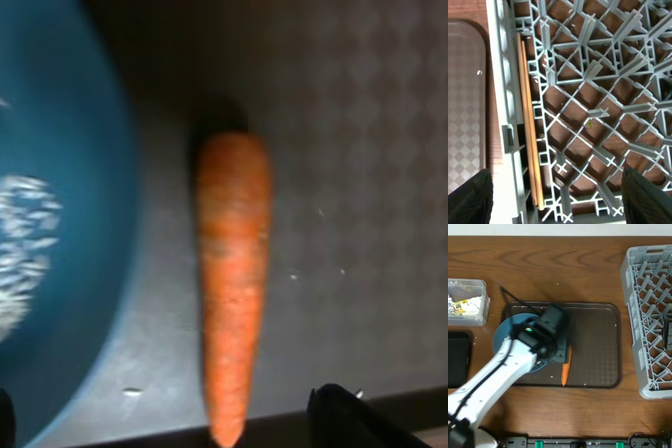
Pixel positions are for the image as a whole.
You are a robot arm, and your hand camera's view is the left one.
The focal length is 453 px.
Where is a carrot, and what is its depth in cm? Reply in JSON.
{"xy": [232, 277], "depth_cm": 17.1}
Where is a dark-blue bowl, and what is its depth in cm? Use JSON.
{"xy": [90, 208], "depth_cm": 16.1}
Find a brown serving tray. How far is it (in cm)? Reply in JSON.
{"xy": [409, 208], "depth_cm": 19.9}
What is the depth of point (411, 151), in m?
0.193
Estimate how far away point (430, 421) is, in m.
0.221
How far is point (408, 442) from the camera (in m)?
0.068
